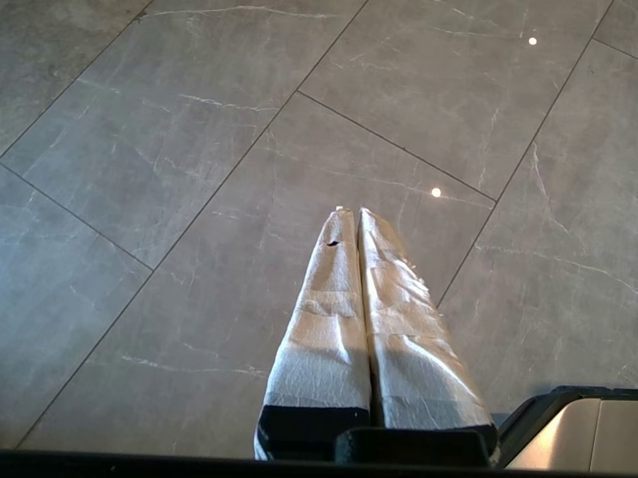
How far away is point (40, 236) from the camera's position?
0.726m

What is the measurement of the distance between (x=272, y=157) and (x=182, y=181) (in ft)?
0.542

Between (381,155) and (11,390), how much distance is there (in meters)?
0.708

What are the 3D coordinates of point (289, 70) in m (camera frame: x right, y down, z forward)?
(-0.059, -0.326, 0.837)

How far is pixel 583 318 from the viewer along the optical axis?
678 millimetres

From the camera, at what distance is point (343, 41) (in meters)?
0.857

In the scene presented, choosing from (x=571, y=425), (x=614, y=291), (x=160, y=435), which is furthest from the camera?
(x=614, y=291)

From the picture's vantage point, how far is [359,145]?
781 millimetres

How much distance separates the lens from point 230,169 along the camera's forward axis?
767 mm

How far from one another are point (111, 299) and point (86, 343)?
3.03 inches

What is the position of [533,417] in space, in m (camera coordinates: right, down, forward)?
(0.205, 0.171, 0.409)

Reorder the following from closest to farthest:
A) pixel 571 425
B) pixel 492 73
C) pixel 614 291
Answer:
pixel 571 425 < pixel 614 291 < pixel 492 73

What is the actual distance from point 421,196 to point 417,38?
343 mm

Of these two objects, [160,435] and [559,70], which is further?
[559,70]

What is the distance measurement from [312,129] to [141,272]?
15.31 inches

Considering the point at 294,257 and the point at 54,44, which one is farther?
the point at 54,44

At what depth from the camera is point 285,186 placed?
0.756 m

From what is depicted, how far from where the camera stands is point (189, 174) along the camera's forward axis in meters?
0.763

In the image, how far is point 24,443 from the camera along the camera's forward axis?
0.620 m

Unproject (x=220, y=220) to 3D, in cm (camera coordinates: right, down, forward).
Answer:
(-17.0, -3.2, 73.5)

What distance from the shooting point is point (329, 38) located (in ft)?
2.823

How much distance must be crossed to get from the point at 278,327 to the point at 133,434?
0.861 ft

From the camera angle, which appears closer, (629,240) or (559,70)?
(629,240)
